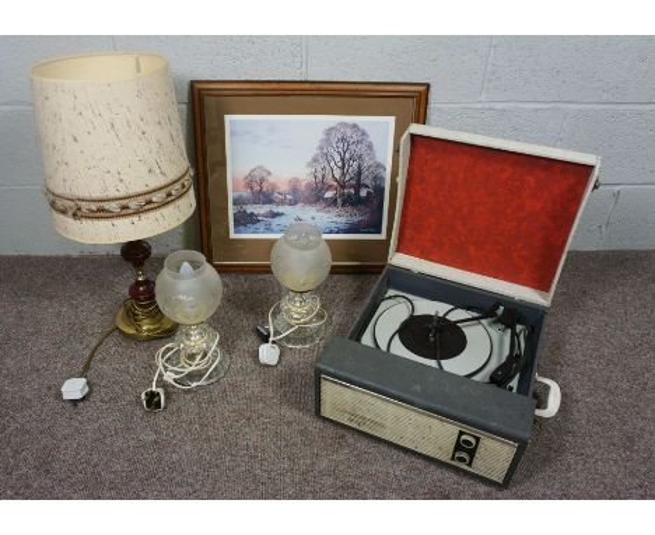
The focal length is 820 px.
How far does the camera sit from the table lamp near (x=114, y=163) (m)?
1.36
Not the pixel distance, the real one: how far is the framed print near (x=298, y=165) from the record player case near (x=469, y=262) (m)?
0.41
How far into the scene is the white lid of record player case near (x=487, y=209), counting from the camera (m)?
1.55
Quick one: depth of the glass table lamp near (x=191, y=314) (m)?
1.47
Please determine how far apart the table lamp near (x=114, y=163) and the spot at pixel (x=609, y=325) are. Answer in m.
1.03
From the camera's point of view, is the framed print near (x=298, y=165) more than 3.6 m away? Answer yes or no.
no
